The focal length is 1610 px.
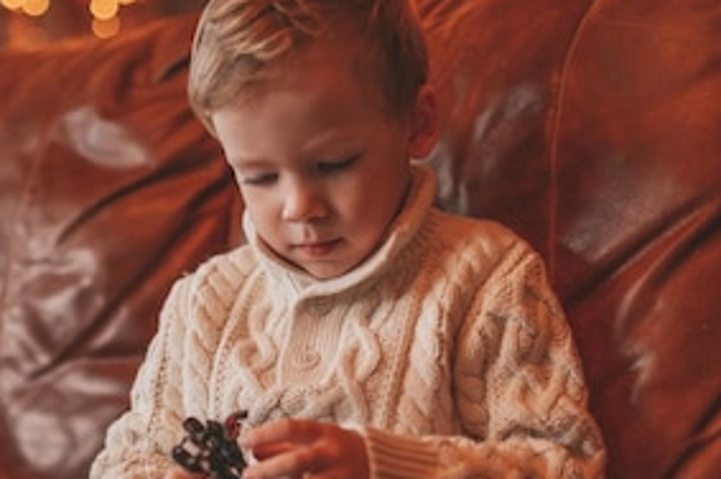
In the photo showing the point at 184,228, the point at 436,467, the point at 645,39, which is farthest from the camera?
the point at 184,228

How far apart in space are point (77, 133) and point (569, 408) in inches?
34.7

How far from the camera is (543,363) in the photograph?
139cm

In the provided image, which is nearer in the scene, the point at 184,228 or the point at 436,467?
the point at 436,467

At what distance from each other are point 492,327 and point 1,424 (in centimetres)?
79

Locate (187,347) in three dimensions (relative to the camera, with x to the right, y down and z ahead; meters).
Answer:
(-0.17, 0.10, 1.52)

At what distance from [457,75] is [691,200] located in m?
0.30

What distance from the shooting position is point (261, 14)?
54.0 inches

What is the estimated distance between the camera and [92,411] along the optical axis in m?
1.83

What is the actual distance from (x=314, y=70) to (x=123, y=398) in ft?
1.97

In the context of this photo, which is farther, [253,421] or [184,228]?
[184,228]

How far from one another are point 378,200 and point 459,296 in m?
0.11

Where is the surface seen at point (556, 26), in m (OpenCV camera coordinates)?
(0.19, -0.20, 1.58)

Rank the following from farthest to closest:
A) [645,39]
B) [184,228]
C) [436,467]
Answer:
1. [184,228]
2. [645,39]
3. [436,467]

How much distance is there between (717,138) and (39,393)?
0.87 meters

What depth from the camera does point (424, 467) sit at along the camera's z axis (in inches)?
49.5

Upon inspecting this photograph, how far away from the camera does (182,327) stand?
5.11 ft

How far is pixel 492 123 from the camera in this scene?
1576 mm

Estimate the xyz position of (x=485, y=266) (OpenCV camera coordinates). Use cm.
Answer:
(11, 2, 142)

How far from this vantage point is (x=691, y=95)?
1.47 meters

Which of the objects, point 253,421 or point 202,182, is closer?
point 253,421

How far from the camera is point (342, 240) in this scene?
1.42 meters

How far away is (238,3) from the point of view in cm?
139
